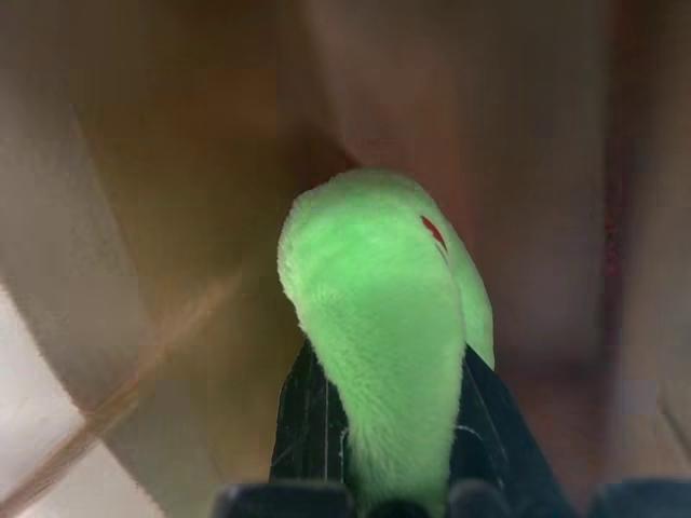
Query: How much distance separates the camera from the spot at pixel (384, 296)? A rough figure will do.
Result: about 3 inches
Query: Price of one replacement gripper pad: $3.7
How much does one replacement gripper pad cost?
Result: One replacement gripper pad costs $3.7.
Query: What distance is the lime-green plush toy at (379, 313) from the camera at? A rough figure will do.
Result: about 3 inches
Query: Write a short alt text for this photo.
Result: A fuzzy bright green object with a small red mark is held by a dark gripper above a blurred background.
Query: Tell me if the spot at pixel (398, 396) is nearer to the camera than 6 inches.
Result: yep
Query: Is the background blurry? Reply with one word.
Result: Yes
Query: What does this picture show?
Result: It shows a soft, bright green item with a small red patch in the jaws of a black gripper, with a blurry brownish background behind it.
